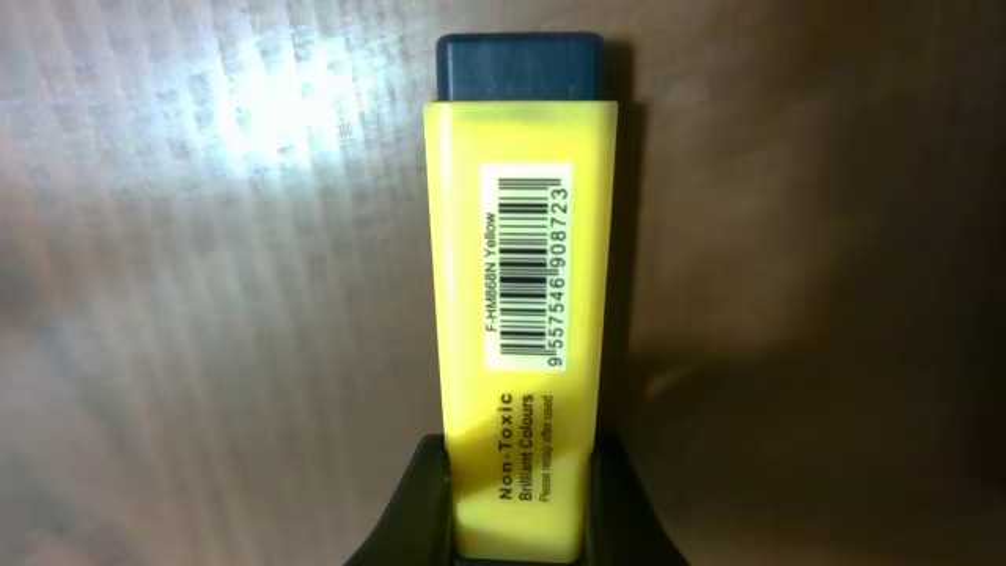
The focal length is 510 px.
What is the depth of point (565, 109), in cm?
6.3
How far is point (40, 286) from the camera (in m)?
0.10
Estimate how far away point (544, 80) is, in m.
0.06
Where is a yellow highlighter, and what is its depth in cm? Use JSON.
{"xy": [519, 118], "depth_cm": 6.4}
